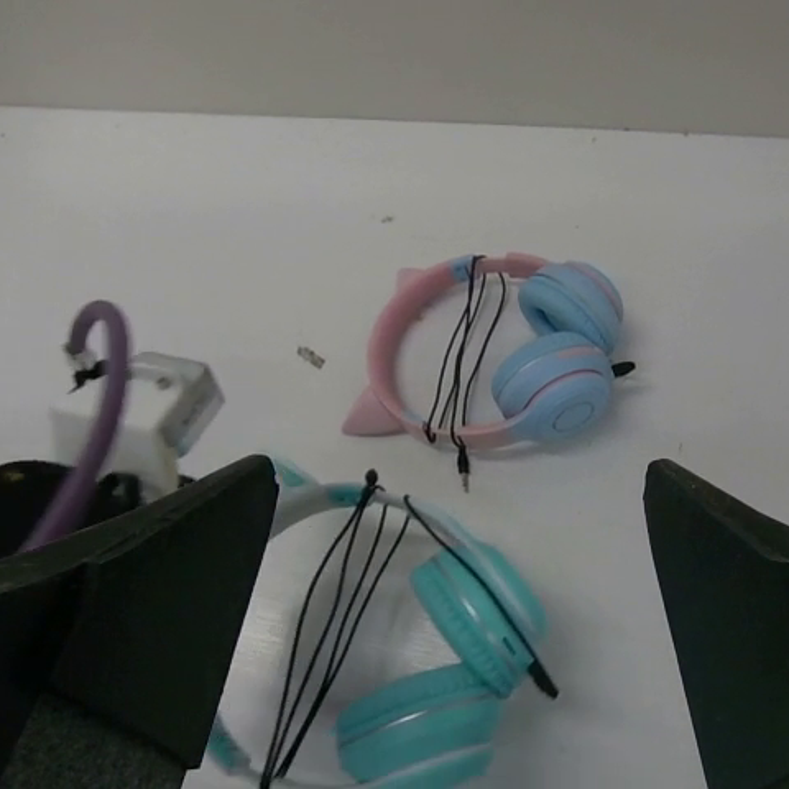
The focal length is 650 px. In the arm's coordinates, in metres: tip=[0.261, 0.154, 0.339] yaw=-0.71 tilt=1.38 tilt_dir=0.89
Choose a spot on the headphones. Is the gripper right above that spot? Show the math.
Headphones: pixel (467, 650)
Going straight down, the gripper lands at: (519, 628)
Error right in the image ≈ -0.027 m
Error up in the image ≈ -0.010 m
Image right, in the arm's axes = (cos(yaw), sin(yaw)) = (cos(-0.71), sin(-0.71)) = (0.758, -0.652)
Image up, in the arm's axes = (-sin(yaw), cos(yaw)) = (0.652, 0.758)
Move = error right * image right + error up * image up = -0.027 * (0.758, -0.652) + (-0.010) * (0.652, 0.758) = (-0.027, 0.010) m
Target = tip + move = (0.261, 0.154) + (-0.027, 0.010) = (0.234, 0.164) m
Distance to move = sqrt((-0.027)^2 + 0.010^2) = 0.029 m
Lined up (within 0.02 m)? 0.029 >= 0.02, so no
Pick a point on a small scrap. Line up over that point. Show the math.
Small scrap: pixel (311, 355)
Going straight down, the gripper lands at: (519, 628)
Error right in the image ≈ -0.186 m
Error up in the image ≈ 0.247 m
Image right, in the arm's axes = (cos(yaw), sin(yaw)) = (cos(-0.71), sin(-0.71)) = (0.758, -0.652)
Image up, in the arm's axes = (-sin(yaw), cos(yaw)) = (0.652, 0.758)
Move = error right * image right + error up * image up = -0.186 * (0.758, -0.652) + 0.247 * (0.652, 0.758) = (0.020, 0.308) m
Target = tip + move = (0.261, 0.154) + (0.020, 0.308) = (0.281, 0.462) m
Distance to move = sqrt(0.020^2 + 0.308^2) = 0.309 m
Lined up before the move (within 0.02 m)? 0.309 >= 0.02, so no
